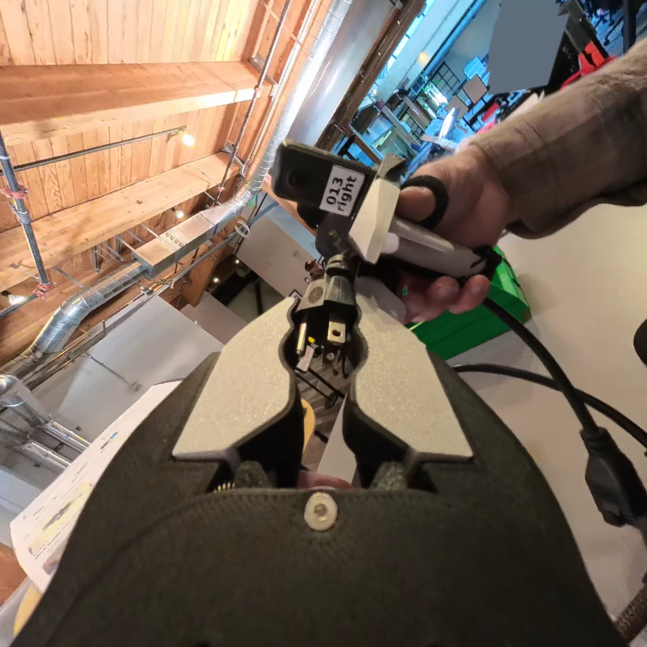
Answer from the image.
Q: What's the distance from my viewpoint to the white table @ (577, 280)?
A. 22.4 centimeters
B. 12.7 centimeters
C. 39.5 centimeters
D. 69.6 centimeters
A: C. 39.5 centimeters
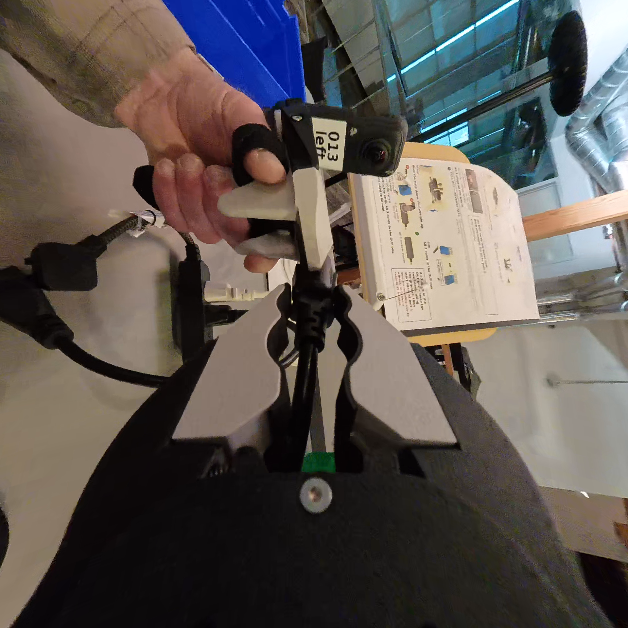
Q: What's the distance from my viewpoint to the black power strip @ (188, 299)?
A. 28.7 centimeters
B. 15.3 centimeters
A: A. 28.7 centimeters
